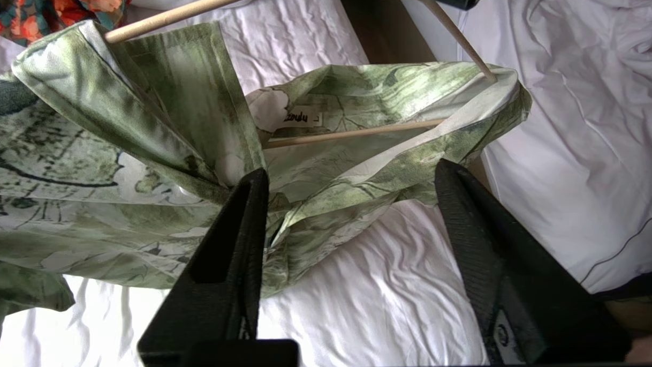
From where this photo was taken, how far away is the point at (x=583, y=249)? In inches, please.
42.7 inches
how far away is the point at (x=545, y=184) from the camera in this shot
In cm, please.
114.1 centimetres
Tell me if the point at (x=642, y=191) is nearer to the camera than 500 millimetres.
no
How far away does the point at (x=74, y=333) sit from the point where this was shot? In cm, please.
52.3 centimetres
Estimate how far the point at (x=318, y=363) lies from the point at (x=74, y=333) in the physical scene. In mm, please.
402 millimetres
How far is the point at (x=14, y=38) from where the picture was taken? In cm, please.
68.9 centimetres
